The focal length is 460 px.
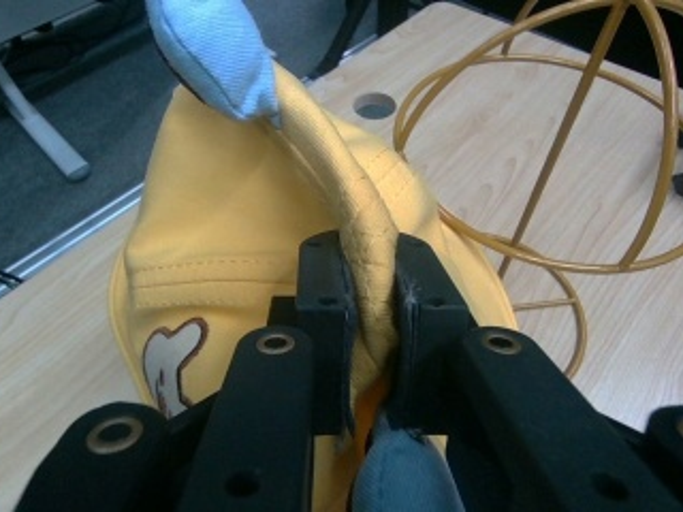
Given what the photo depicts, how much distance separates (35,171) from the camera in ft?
4.316

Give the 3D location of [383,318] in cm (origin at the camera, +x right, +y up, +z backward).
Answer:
(0.8, -1.2, -8.9)

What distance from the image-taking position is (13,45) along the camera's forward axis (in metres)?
1.626

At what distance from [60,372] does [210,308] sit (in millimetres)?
307

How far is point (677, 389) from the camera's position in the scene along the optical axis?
35.4cm

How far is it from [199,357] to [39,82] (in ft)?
6.138

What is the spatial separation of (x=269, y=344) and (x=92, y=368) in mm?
353

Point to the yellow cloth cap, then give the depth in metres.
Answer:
[229,222], 0.134 metres

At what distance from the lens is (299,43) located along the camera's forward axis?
1638 millimetres

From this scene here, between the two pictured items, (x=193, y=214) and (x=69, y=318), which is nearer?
(x=193, y=214)

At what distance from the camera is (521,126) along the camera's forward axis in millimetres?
519

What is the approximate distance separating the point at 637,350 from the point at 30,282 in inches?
20.36

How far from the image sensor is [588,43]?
141.5 cm

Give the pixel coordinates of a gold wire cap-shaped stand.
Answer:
(602, 139)

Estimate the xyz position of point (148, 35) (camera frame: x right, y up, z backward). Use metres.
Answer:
(-0.732, 0.837, -1.710)

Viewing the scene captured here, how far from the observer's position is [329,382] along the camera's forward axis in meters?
0.081

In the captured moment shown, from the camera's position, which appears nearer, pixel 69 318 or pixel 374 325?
pixel 374 325

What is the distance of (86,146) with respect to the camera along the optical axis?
4.508 feet

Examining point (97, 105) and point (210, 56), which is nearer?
point (210, 56)
